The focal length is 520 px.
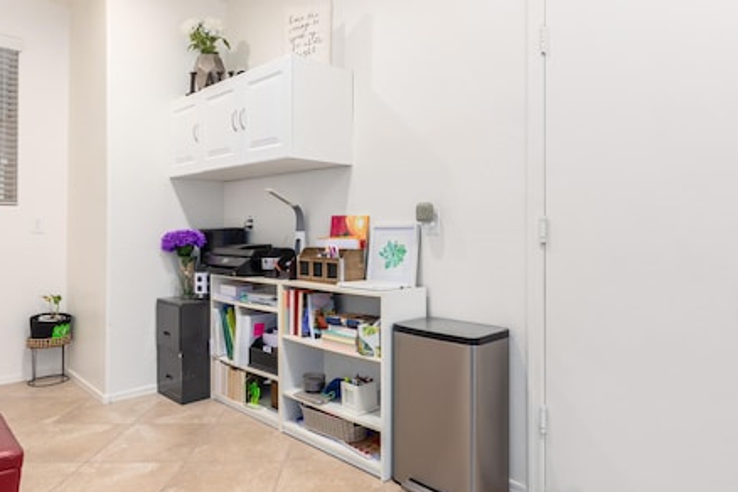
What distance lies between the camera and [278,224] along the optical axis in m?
3.36

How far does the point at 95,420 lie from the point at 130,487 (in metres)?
0.96

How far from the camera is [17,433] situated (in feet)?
9.10

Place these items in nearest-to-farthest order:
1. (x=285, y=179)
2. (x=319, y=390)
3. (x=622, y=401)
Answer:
(x=622, y=401)
(x=319, y=390)
(x=285, y=179)

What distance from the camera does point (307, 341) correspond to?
2.68 m

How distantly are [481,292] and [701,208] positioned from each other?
89 cm

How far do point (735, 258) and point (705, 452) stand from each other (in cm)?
63

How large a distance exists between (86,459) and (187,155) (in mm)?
1859

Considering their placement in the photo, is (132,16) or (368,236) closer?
(368,236)

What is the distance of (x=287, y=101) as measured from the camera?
8.56ft

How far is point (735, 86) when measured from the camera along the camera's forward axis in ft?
5.31

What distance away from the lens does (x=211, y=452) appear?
101 inches

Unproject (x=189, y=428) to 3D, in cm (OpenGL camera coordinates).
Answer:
(-99, -101, -288)

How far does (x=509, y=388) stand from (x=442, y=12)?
172cm

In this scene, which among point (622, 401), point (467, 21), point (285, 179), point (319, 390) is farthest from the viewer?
point (285, 179)

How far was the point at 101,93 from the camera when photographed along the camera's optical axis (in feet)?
10.9

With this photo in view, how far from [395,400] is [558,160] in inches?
47.3

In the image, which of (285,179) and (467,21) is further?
(285,179)

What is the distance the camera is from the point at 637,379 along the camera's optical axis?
72.9 inches

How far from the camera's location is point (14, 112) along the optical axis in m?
3.67

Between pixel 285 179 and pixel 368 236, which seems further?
pixel 285 179

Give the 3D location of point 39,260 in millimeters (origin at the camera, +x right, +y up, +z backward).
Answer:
(-2447, -103, -3789)

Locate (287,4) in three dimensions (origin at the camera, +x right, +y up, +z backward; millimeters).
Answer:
(-533, 1577, -3286)
